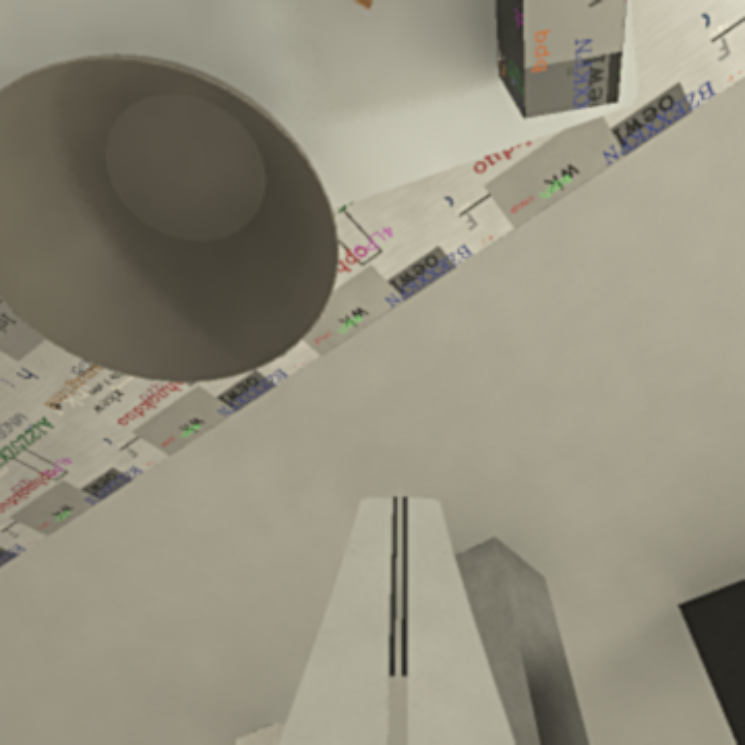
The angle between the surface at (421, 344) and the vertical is 90 degrees.
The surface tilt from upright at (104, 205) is 34 degrees.
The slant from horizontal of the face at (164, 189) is 0 degrees.
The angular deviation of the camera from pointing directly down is 42 degrees.
